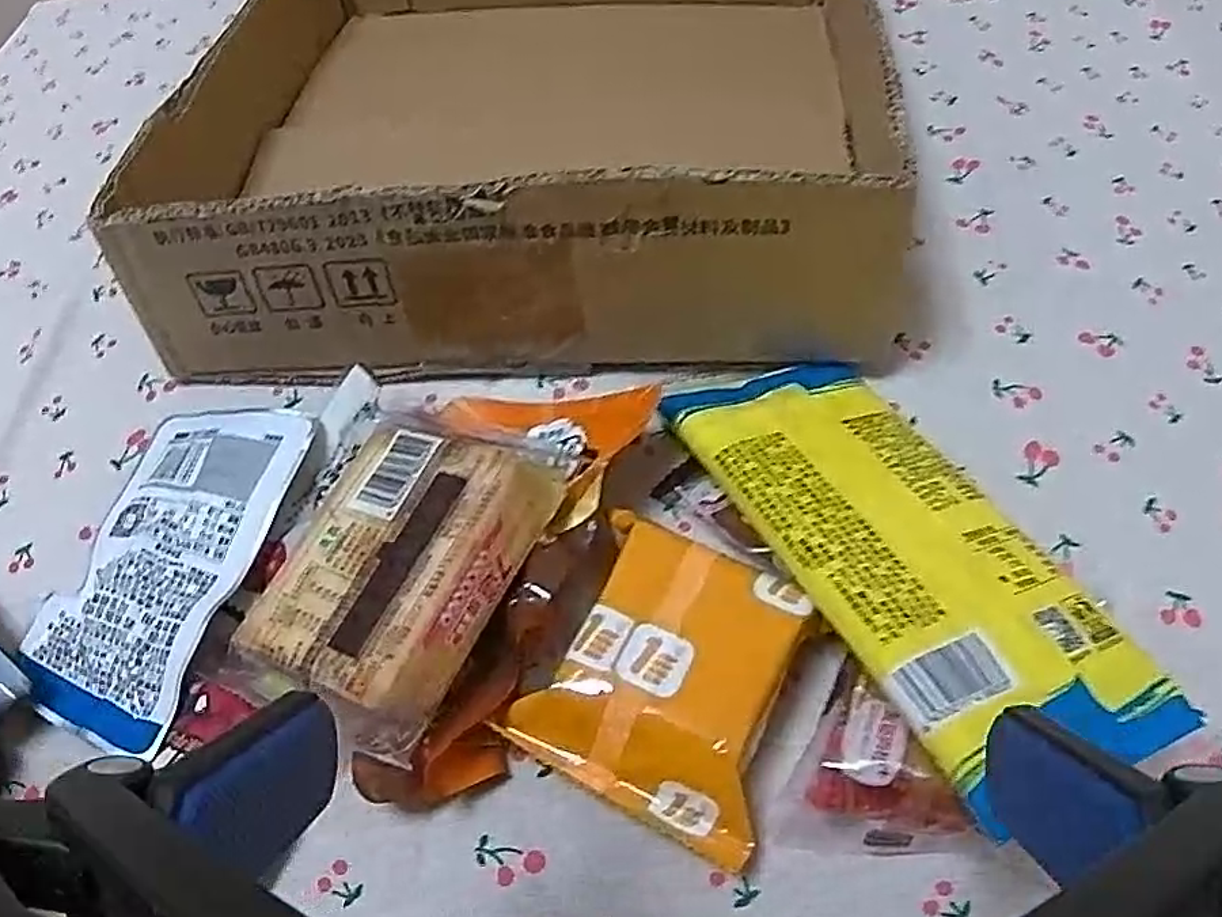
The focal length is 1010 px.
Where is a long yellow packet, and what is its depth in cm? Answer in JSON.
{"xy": [937, 594], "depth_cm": 23.2}
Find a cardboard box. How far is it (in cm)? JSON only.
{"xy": [560, 128], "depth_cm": 39.2}
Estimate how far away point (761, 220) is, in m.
0.273
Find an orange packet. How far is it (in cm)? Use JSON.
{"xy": [665, 685], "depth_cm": 23.4}
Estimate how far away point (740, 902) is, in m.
0.228
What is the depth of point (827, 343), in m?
0.312
